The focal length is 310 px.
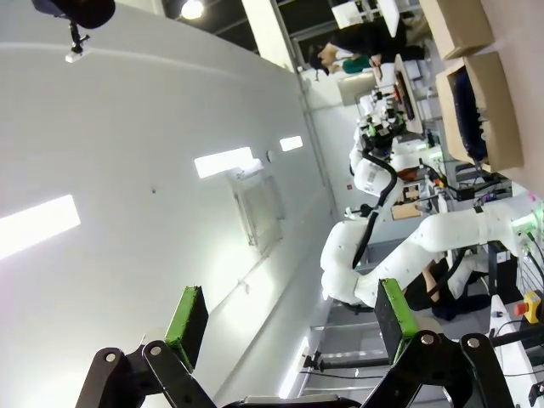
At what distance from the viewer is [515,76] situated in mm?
407

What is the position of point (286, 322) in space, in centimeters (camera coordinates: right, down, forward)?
(18.9, 133.2, 354.8)

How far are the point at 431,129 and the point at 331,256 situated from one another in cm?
197.9

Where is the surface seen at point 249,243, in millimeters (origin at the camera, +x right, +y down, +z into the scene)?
(-219, 329, 3130)

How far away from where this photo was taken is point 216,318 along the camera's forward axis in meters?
2.40

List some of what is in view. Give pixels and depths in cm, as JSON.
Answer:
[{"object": "pouch", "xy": [466, 106], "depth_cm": 57.2}, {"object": "box", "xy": [501, 110], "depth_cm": 47.3}]

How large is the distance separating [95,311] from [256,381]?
1855 mm

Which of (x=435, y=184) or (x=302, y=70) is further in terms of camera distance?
(x=302, y=70)

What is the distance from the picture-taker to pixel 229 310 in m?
2.56

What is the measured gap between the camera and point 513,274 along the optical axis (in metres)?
1.75

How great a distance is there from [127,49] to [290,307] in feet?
10.73

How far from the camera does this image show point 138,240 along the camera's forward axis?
6.173 ft

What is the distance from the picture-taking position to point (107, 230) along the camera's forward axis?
1.68m

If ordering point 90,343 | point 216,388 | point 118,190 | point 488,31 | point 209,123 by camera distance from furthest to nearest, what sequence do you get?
point 209,123 > point 216,388 > point 118,190 > point 90,343 > point 488,31

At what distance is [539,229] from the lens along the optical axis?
25.32 inches

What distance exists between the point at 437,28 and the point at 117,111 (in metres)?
1.93

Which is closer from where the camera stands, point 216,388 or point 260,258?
point 216,388

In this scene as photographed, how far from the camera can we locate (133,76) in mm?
1987
